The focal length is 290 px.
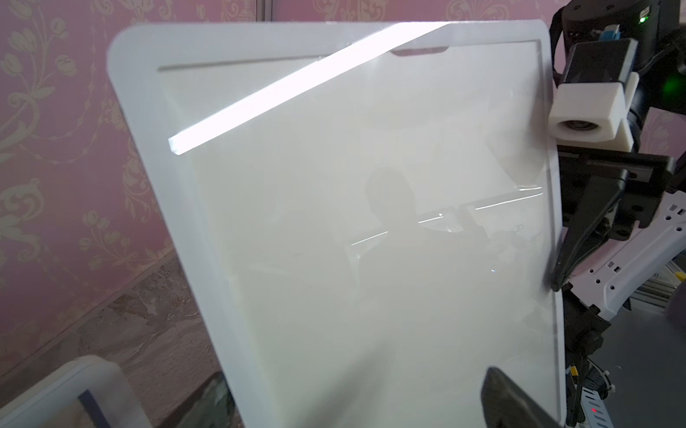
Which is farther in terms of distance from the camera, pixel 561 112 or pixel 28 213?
pixel 28 213

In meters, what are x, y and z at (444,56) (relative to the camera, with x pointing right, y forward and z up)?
(0.044, 0.124, 0.063)

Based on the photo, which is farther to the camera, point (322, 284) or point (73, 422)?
point (73, 422)

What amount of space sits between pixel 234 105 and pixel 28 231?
1.659 feet

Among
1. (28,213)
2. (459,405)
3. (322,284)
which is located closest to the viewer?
(322,284)

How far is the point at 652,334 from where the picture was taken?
2.022 ft

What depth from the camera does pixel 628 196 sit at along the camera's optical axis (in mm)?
210

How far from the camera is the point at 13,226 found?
0.391 metres

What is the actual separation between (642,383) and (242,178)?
790 mm

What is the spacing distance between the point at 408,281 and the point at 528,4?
0.698 meters

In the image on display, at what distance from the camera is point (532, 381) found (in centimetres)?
20.2

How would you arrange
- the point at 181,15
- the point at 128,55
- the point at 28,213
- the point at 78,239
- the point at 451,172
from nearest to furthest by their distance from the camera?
1. the point at 128,55
2. the point at 451,172
3. the point at 28,213
4. the point at 78,239
5. the point at 181,15

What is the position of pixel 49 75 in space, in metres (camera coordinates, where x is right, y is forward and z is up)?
(-0.366, 0.385, 0.162)

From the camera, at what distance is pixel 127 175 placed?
518mm

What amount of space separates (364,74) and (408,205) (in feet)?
0.168

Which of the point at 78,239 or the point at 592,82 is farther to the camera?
the point at 78,239

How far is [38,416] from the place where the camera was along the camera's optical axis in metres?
0.124

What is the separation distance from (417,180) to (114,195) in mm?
561

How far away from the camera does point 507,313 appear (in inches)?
6.94

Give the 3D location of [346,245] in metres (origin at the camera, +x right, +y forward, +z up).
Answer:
(0.002, 0.107, -0.011)

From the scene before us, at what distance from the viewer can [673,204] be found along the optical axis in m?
0.384

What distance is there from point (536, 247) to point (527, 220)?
0.024 m

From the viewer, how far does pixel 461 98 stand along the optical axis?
0.433ft
